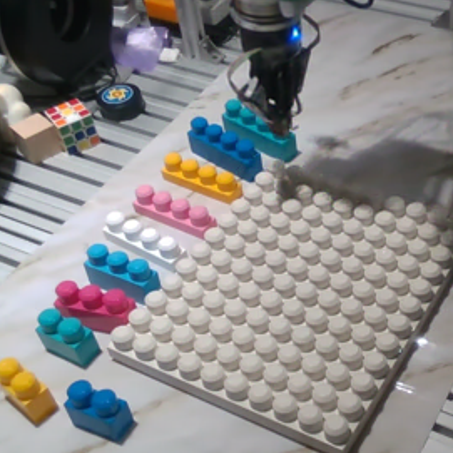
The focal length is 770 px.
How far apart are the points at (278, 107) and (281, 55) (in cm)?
8.9
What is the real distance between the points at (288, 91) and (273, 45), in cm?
10.0
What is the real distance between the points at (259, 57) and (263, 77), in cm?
2.7
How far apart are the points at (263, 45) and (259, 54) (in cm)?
1.4
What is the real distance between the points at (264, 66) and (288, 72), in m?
0.05
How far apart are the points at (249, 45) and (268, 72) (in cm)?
4.1
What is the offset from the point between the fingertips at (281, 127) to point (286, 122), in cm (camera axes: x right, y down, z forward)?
0.7, -0.6, -0.3
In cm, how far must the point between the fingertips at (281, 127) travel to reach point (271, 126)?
2.3
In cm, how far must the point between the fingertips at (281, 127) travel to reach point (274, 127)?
2.3
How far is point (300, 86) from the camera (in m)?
1.02
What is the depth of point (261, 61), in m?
0.93
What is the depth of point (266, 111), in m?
0.98
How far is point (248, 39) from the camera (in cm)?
91.7
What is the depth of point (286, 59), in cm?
93.2
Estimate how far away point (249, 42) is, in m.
0.92
